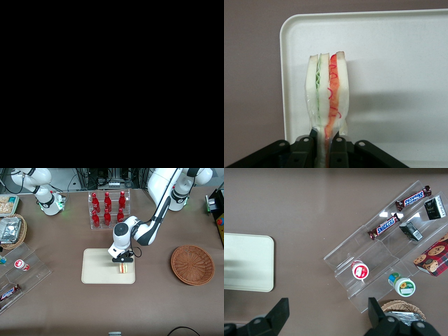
For this image, determine the depth of the tray at [392, 52].
=> 21.8 centimetres
The sandwich at [327, 94] is how far from the camera?
=> 12.9 centimetres
Compute the depth of the point at [430, 113] in camera coordinates.
=> 22.4 centimetres
Which of the point at [380, 63] and the point at [311, 157] is the camera farther from?
=> The point at [380, 63]
Which is the far one, the point at [309, 158] or the point at [442, 71]?
=> The point at [442, 71]
The point at [258, 161] and the point at [327, 12]: which is further from the camera?
=> The point at [327, 12]
